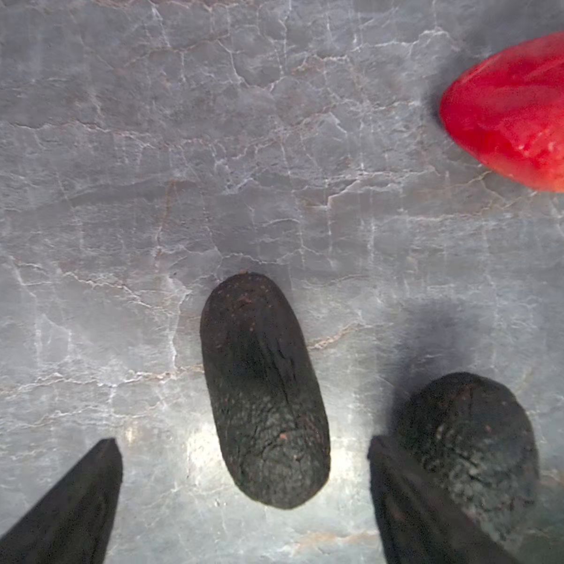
Judging by the wrist camera, the tool tip reaches alignment with the fruit located at <560, 112> by moving up.
Centering the claw on the dark avocado located at <259, 372> means moving it 1 cm right and 0 cm up.
Counting only the direction the gripper points, the fruit located at <560, 112> is ahead of the jaw tips by 7 cm.
